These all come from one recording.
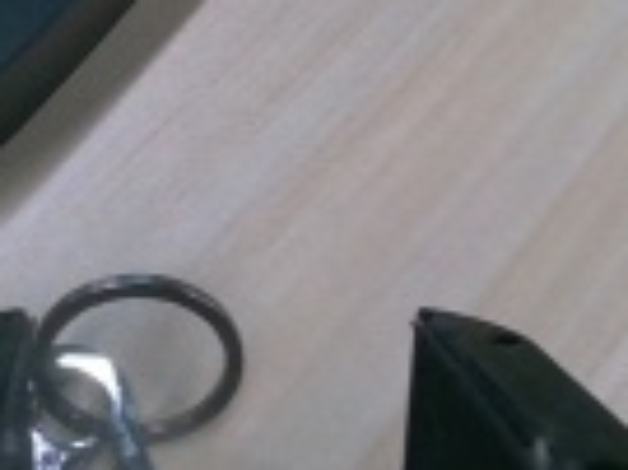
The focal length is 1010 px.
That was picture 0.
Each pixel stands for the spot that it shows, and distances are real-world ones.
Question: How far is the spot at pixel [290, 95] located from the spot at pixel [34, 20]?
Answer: 43 mm

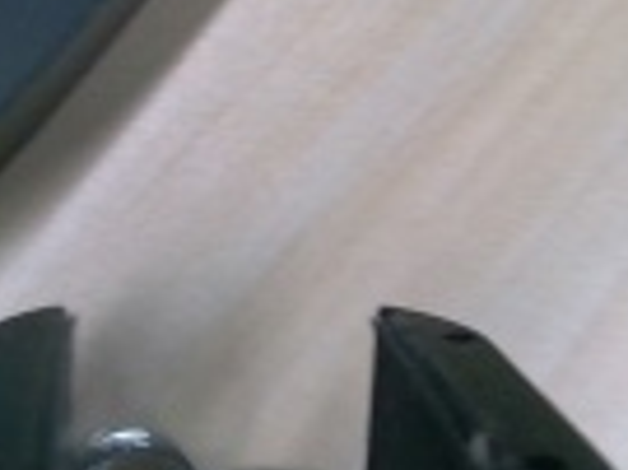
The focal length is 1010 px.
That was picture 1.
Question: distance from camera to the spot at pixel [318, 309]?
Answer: 137 mm

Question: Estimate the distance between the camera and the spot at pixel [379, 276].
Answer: 140 mm

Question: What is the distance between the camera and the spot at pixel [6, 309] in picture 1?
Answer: 125 mm

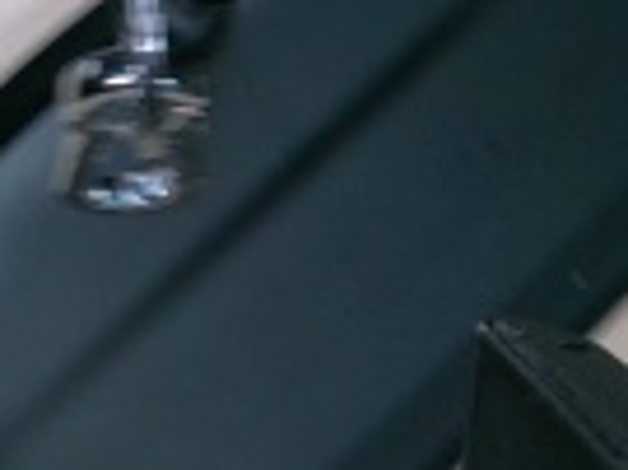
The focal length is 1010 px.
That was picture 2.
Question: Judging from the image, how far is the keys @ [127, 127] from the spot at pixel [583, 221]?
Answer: 216 mm

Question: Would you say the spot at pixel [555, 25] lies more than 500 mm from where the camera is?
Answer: no

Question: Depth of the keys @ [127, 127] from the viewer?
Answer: 125 mm

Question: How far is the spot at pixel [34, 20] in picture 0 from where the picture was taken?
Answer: 158 mm

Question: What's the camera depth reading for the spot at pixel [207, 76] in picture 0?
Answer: 167 mm

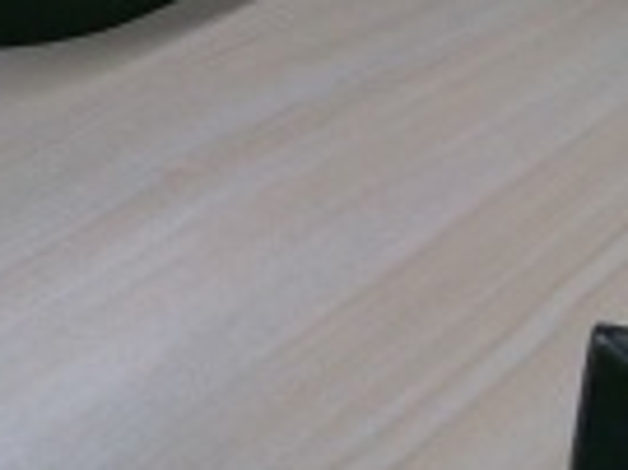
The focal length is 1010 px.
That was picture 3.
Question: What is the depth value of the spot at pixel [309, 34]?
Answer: 223 mm

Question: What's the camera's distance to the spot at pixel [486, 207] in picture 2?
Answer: 310 mm

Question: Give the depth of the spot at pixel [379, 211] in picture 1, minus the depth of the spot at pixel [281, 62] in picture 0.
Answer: -30 mm

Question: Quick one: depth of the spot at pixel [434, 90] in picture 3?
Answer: 225 mm

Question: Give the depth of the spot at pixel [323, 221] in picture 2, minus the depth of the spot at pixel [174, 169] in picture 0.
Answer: 135 mm

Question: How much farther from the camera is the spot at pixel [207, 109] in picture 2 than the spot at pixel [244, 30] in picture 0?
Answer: 126 mm

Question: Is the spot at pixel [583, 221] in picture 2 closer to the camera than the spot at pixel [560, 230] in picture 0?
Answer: no

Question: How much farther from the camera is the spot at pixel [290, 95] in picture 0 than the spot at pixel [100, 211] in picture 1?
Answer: 41 mm

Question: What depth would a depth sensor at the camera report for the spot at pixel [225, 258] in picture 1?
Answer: 134 mm

